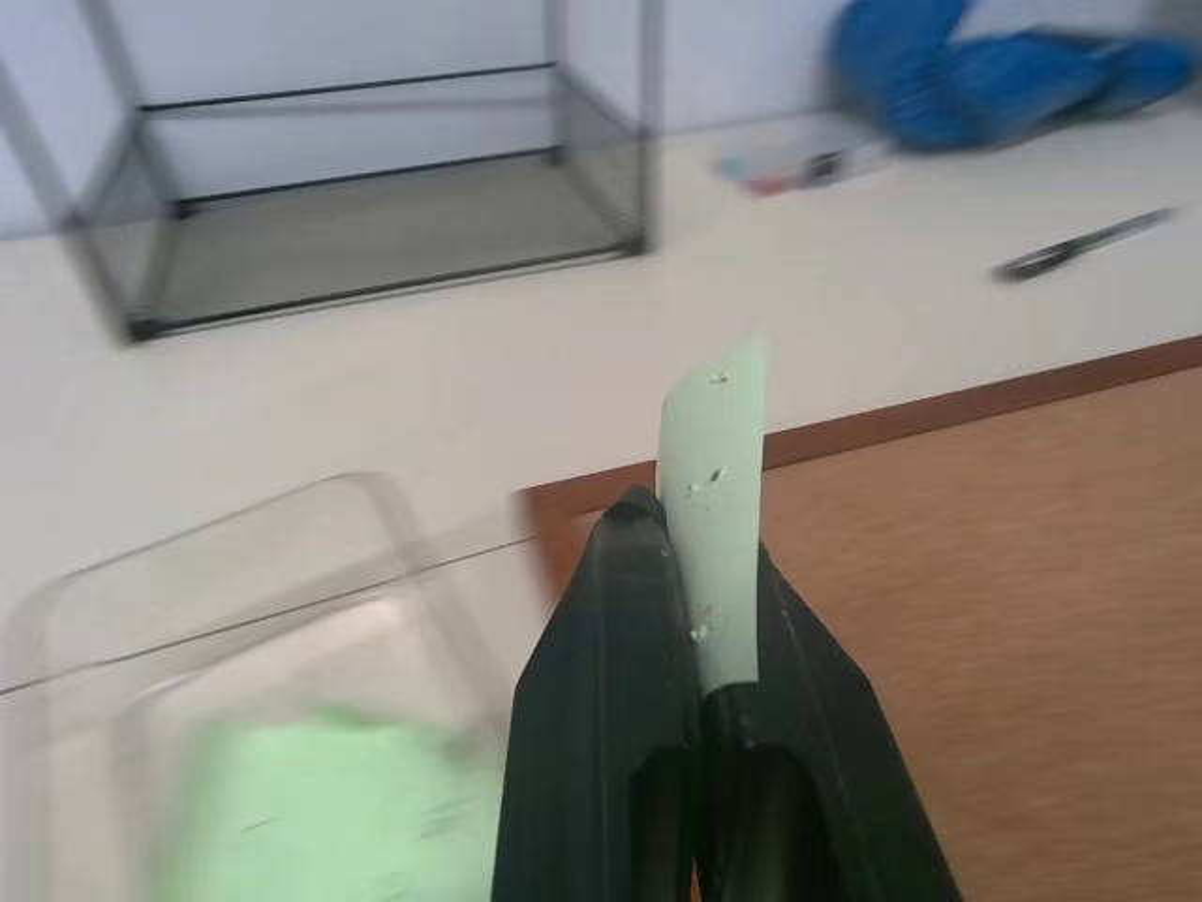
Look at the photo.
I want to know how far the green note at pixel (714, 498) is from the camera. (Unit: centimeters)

8.0 centimeters

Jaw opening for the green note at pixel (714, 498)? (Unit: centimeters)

1.0 centimeters

